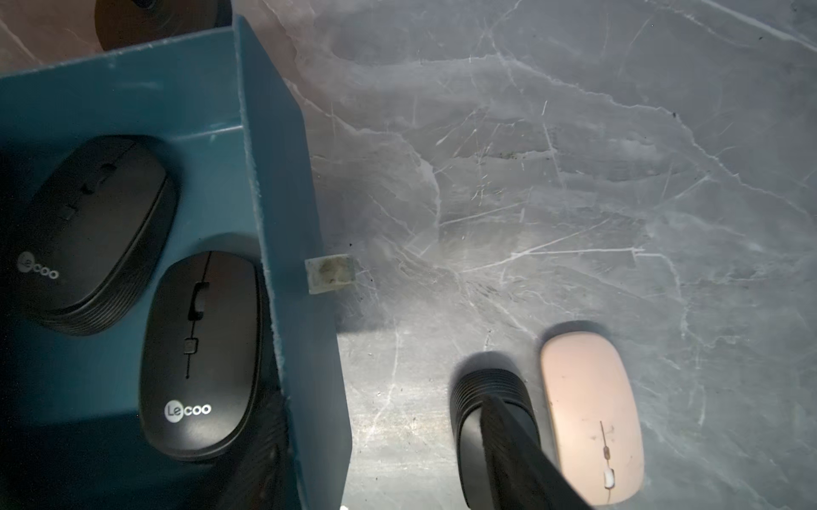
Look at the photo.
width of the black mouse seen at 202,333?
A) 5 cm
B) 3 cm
A
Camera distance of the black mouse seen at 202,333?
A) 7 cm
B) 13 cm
B
